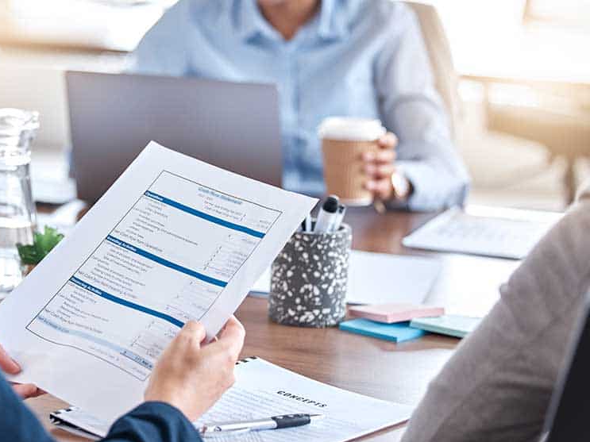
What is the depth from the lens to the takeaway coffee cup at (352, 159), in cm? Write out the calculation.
Edges: (352, 117), (352, 206)
Physical span across the line of sight ≈ 11.0 cm
Span in the image = 206 − 117 = 89 px
Focal length ≈ 2080 px
Depth = focal length × physical span / span in the image = 2080 × 11.0 / 89 = 257.1 cm
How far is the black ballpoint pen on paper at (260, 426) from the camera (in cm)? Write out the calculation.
Edges: (199, 432), (320, 417)
Physical span across the line of sight ≈ 10.9 cm
Span in the image = √((320 − 199)² + (432 − 417)²) = 122 px
Depth = focal length × physical span / span in the image = 2080 × 10.9 / 122 = 185.8 cm
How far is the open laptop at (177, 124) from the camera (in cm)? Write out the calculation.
Edges: (69, 139), (280, 125)
Physical span across the line of sight ≈ 26.4 cm
Span in the image = √((280 − 69)² + (139 − 125)²) = 211 px
Depth = focal length × physical span / span in the image = 2080 × 26.4 / 211 = 260.2 cm
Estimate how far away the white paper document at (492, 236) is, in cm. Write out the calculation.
Edges: (402, 243), (561, 214)
Physical span across the line of sight ≈ 20.4 cm
Span in the image = √((561 − 402)² + (243 − 214)²) = 162 px
Depth = focal length × physical span / span in the image = 2080 × 20.4 / 162 = 261.9 cm
